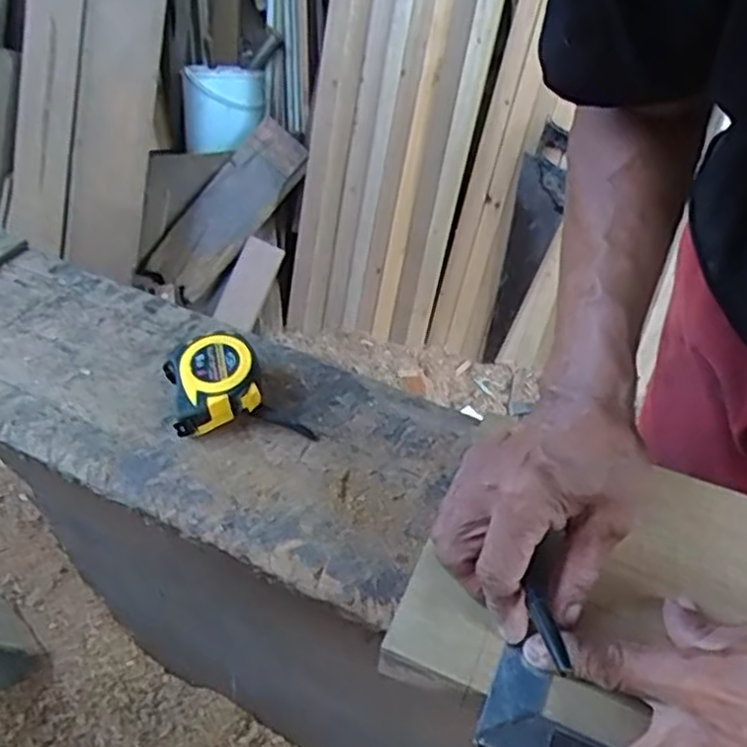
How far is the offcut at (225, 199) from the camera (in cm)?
144.6
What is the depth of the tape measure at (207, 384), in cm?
54.3
